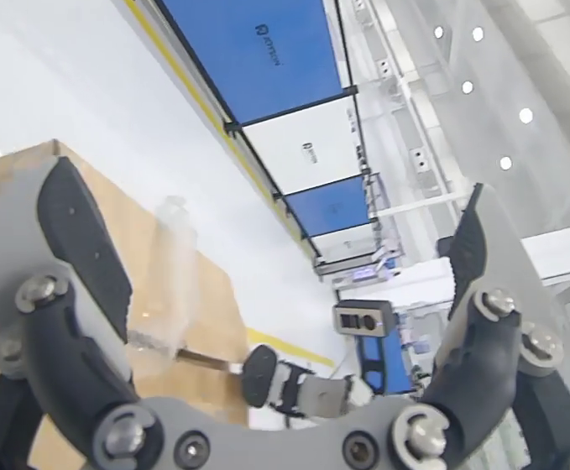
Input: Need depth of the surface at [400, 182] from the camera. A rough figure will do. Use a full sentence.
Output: Along the camera's viewing axis, the surface at [400, 182] is 654 cm out.
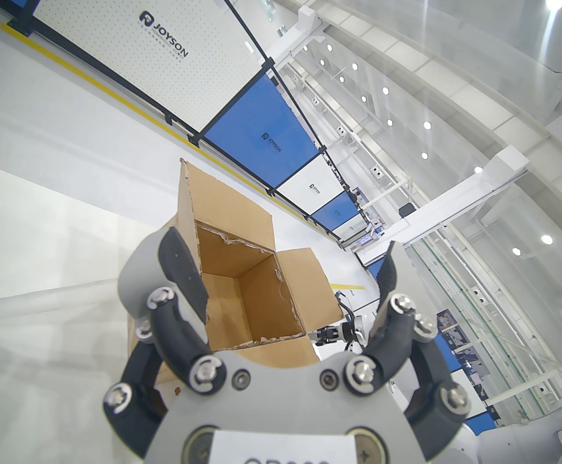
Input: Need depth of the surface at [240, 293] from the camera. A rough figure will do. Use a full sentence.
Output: Along the camera's viewing axis, the surface at [240, 293] is 62 cm out.
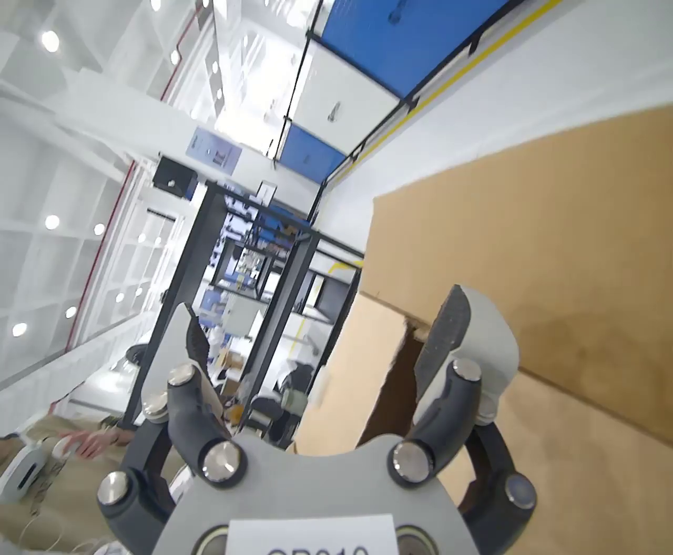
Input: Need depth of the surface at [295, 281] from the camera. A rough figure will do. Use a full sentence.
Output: Along the camera's viewing axis, the surface at [295, 281] is 81 cm out.
